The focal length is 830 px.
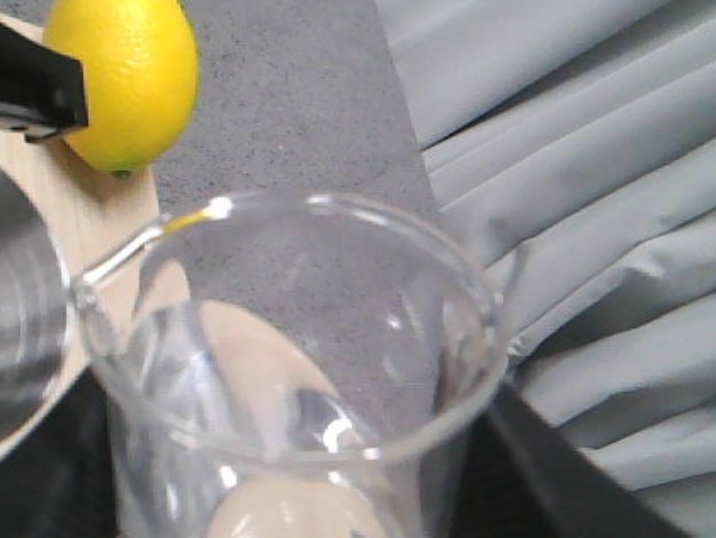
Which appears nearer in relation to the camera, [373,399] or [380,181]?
[373,399]

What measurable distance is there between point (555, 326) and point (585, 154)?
124 mm

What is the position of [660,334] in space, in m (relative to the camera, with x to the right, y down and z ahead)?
(0.193, 0.041, 0.560)

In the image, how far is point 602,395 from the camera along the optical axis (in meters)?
0.58

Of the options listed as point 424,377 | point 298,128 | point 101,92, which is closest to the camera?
point 424,377

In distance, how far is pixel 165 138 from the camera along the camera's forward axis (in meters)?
0.33

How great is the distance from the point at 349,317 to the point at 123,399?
0.04 metres

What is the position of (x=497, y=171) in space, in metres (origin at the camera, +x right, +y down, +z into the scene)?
(0.108, -0.076, 0.655)

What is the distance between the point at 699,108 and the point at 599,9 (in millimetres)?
114

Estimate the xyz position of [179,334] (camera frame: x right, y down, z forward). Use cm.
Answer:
(-2.5, 0.9, 11.6)

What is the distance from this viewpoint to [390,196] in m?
0.62

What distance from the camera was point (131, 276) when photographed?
4.18 inches

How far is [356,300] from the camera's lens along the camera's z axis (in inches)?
4.71

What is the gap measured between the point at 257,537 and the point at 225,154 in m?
0.40

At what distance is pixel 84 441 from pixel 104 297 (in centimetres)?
2.0

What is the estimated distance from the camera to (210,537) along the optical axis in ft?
0.30

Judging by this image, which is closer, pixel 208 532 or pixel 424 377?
pixel 208 532

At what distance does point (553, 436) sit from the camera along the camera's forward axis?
96 mm

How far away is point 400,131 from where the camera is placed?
2.239 ft

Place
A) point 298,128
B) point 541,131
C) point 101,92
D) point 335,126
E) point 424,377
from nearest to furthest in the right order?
1. point 424,377
2. point 101,92
3. point 298,128
4. point 335,126
5. point 541,131

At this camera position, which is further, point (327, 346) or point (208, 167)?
point (208, 167)

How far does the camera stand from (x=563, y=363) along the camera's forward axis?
608mm

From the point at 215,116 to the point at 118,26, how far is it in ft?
0.54
